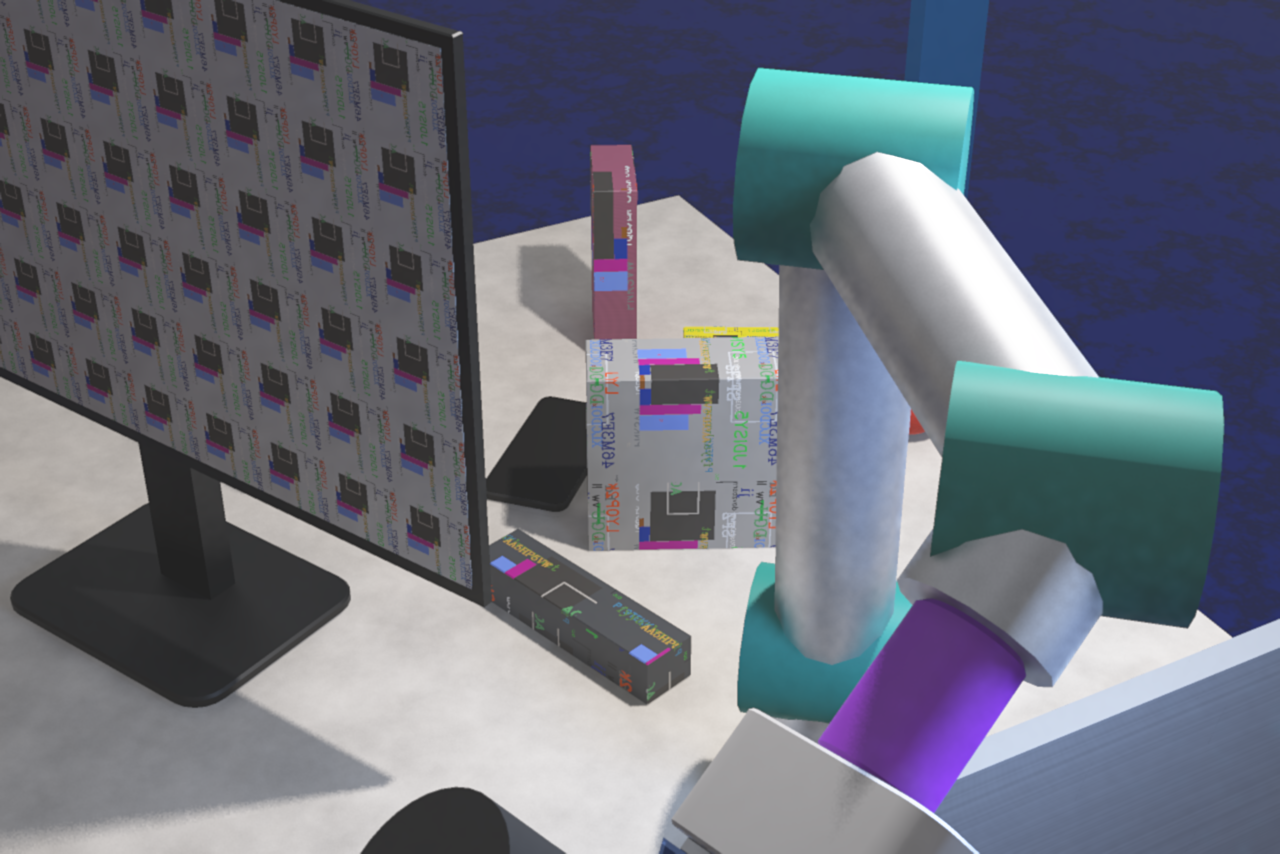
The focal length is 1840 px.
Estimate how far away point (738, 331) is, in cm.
168.7
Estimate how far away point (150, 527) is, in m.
1.466
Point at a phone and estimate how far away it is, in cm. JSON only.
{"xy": [544, 458], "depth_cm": 155.3}
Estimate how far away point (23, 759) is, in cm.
125.9
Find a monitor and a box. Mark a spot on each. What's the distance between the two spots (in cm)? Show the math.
Monitor: pixel (243, 310), depth ~ 118.3 cm
Box: pixel (588, 617), depth ~ 132.9 cm
Offset in the image plane ~ 30.3 cm
Depth offset = 132.9 - 118.3 = 14.6 cm
Distance = sqrt(offset in the image plane**2 + depth offset**2) = sqrt(30.3**2 + 14.6**2) = 33.6 cm
